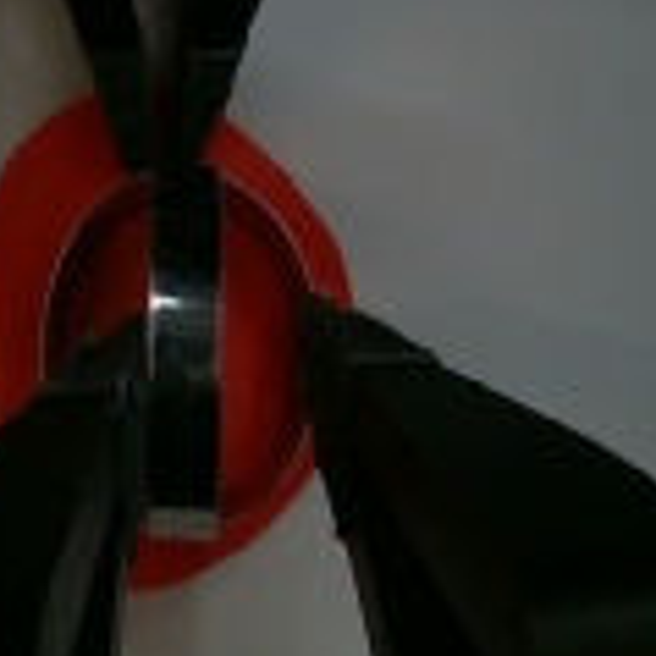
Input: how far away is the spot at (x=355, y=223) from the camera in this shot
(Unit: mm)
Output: 213mm.
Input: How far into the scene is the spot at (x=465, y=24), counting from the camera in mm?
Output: 219mm.
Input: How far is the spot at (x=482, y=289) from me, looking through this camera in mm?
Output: 219mm.
